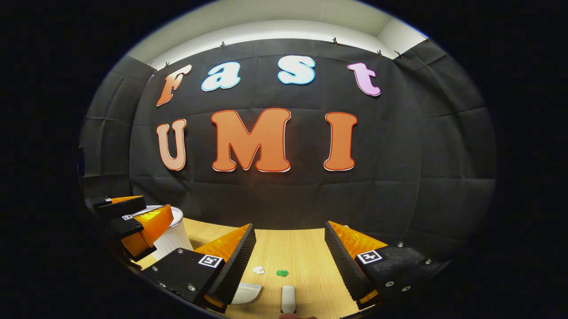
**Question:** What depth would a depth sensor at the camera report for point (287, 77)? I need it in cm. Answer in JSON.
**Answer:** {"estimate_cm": 60.3}

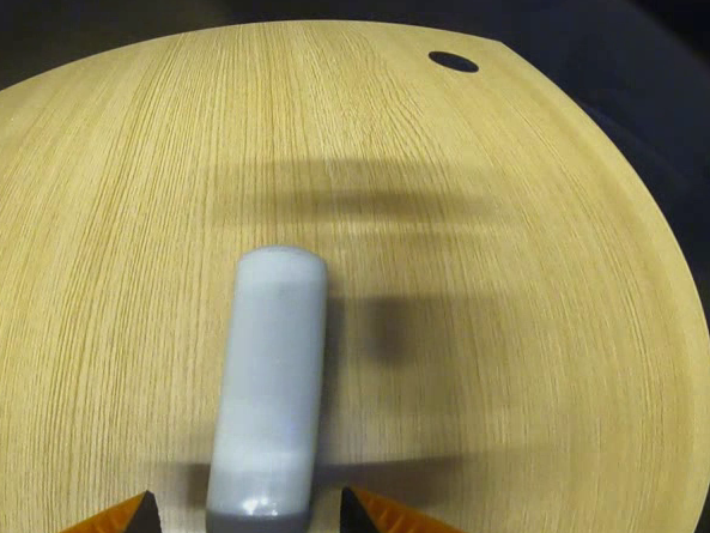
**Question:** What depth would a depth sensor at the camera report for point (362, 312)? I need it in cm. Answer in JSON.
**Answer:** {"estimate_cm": 19.0}

